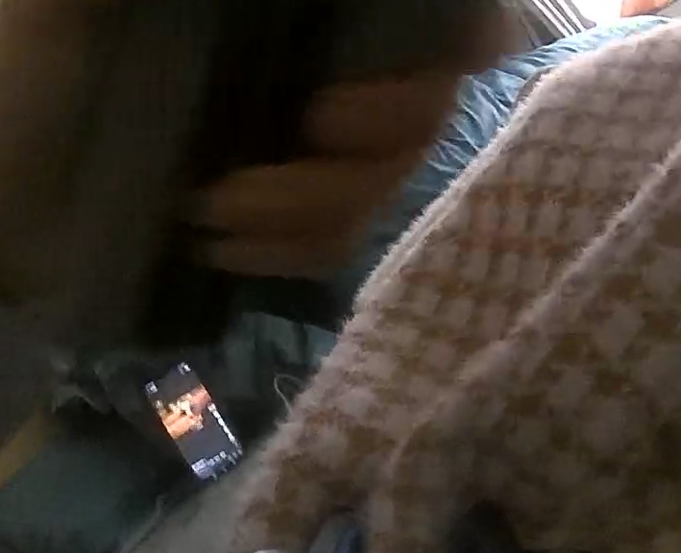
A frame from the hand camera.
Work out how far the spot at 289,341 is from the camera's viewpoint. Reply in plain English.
Looks like 90.6 cm.
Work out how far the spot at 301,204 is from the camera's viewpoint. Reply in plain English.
Looks like 15.0 cm.
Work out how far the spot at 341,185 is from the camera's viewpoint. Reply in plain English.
Looks like 15.1 cm.
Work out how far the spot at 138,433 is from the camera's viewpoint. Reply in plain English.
Looks like 91.0 cm.
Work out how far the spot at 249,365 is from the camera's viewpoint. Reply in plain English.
Looks like 90.7 cm.
